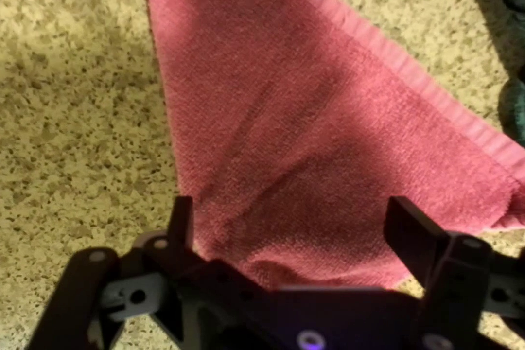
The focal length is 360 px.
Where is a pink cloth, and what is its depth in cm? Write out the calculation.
Pixel: (319, 128)
Edge pixels: (173, 143), (514, 143)
Span in pixels = 514 - 173 = 341 px
True span ≈ 18.9 cm
Depth = focal length × true span / span in pixels = 360 × 18.9 / 341 = 20.0 cm
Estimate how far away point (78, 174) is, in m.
0.197
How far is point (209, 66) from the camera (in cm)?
18.0
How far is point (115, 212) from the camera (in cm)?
20.2
